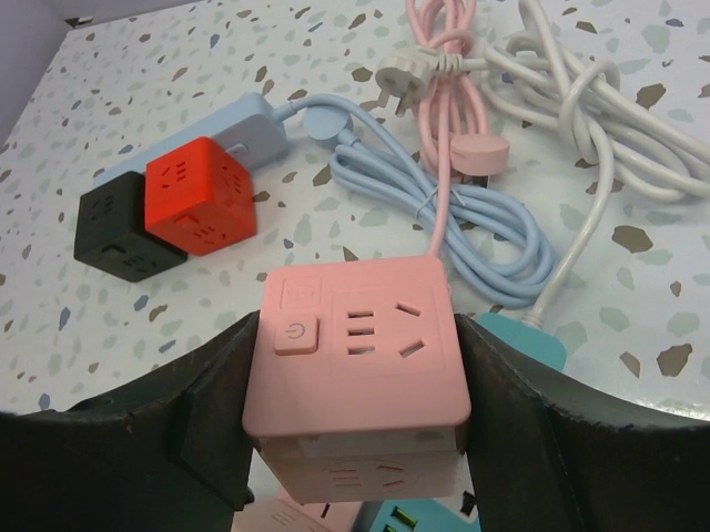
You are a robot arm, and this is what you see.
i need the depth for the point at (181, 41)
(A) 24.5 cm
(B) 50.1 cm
(B) 50.1 cm

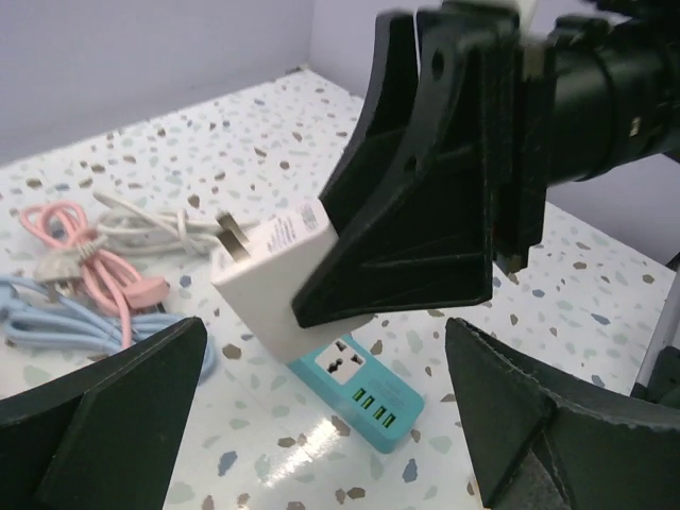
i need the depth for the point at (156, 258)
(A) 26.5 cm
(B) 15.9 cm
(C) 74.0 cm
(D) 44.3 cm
(D) 44.3 cm

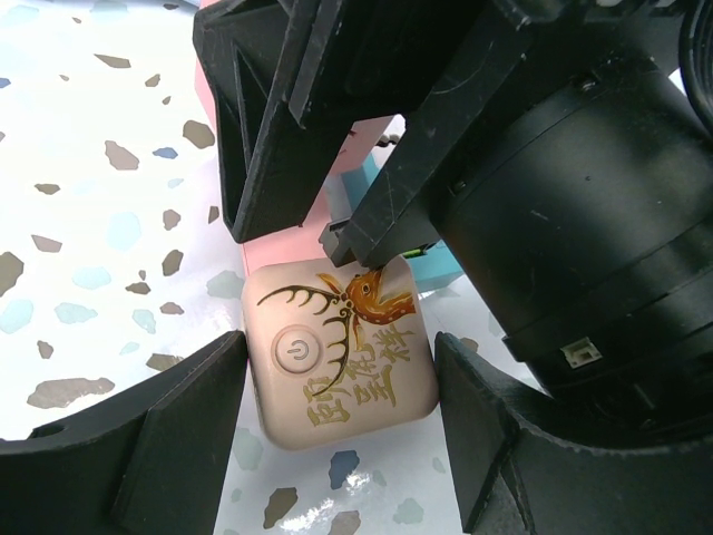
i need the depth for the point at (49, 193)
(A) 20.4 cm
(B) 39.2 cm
(A) 20.4 cm

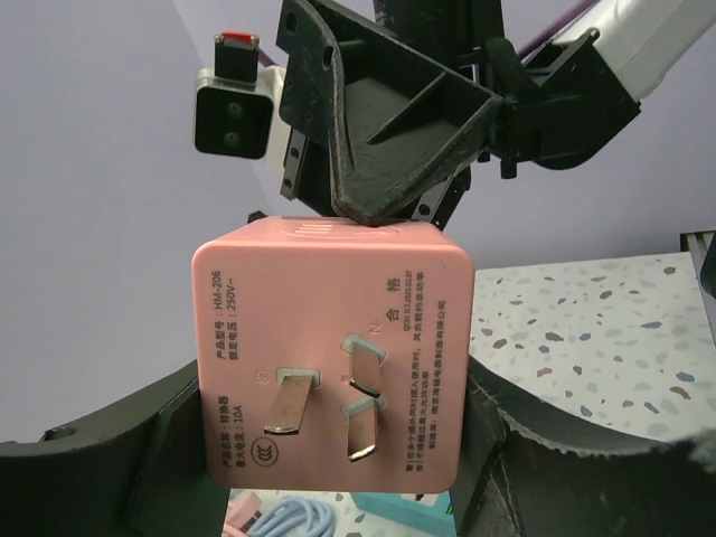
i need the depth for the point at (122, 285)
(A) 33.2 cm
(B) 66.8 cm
(B) 66.8 cm

